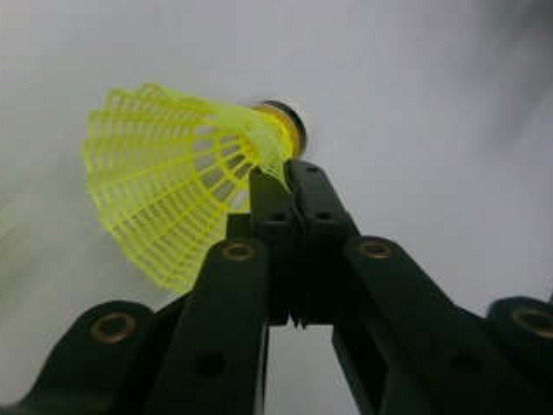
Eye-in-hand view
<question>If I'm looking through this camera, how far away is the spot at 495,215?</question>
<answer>8 in, roughly.</answer>
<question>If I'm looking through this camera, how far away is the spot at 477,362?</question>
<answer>2 in, roughly.</answer>
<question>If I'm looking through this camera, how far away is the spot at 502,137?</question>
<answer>8 in, roughly.</answer>
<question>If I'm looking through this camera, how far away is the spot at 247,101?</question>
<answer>6 in, roughly.</answer>
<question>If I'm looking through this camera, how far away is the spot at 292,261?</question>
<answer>3 in, roughly.</answer>
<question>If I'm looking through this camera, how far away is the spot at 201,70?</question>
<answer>6 in, roughly.</answer>
